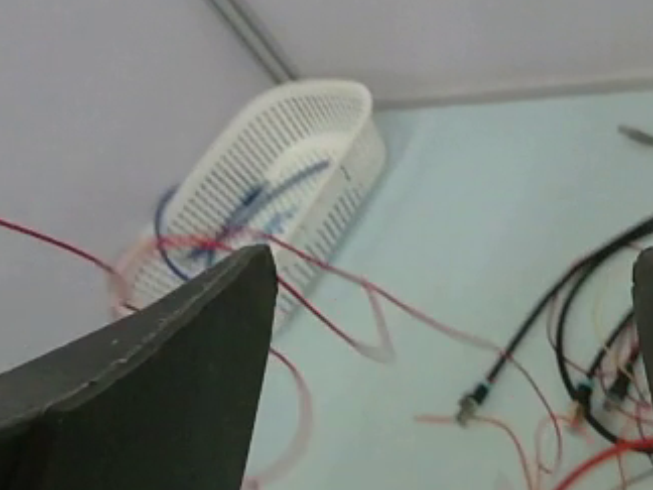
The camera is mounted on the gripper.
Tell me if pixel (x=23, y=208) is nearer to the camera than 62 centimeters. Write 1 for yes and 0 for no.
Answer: 0
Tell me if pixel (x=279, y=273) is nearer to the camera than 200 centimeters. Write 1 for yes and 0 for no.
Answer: 1
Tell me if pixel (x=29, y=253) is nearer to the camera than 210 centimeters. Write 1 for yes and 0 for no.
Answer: 1
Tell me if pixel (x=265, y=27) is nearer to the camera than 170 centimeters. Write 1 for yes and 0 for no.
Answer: 1
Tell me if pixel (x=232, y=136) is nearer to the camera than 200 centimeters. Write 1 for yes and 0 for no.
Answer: 1
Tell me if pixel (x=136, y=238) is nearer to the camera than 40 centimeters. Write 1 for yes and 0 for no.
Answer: 0
